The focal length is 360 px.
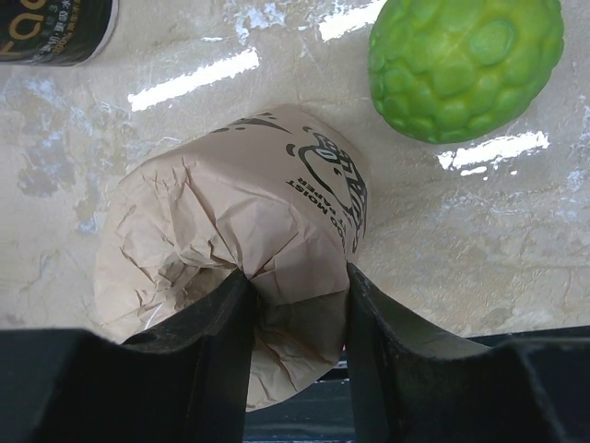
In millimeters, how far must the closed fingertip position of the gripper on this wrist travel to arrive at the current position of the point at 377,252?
99

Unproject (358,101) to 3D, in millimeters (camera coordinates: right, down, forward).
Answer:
(31, -70, 202)

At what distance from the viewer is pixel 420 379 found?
5.1 cm

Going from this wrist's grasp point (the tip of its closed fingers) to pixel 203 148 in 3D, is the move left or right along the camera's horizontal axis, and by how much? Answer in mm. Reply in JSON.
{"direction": "left", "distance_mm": 33}

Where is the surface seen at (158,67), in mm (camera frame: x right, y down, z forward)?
(-89, -98, 222)

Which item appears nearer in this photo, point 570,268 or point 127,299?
point 127,299

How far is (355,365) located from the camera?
0.109m

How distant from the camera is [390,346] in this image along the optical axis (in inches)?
2.71

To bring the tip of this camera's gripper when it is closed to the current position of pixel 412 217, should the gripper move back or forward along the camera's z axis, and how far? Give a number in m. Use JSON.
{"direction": "forward", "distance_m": 0.071}

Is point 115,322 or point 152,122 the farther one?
point 152,122

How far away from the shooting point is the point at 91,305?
0.318 m

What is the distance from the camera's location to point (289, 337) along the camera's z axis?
13.4 centimetres

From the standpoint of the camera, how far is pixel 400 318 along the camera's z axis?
0.289 ft

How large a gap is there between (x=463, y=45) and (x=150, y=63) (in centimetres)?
18.2

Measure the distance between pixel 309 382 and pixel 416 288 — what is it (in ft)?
0.407

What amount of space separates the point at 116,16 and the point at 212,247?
18.1 cm

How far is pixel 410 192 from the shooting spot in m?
0.215

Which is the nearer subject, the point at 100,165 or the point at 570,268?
the point at 570,268

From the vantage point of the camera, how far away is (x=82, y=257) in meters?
0.298

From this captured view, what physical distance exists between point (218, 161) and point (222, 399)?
0.241 feet

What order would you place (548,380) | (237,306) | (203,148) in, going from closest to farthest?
(548,380)
(237,306)
(203,148)

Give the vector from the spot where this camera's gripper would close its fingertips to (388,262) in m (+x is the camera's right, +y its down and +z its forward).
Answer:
(0.057, 0.005, 0.086)

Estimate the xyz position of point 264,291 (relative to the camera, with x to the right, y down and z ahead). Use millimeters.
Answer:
(-13, 22, 126)

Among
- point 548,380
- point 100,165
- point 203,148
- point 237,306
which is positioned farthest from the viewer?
point 100,165

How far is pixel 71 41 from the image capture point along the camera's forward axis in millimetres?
198

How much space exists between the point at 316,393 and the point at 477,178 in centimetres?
20.2

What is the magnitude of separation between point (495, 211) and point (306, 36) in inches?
5.70
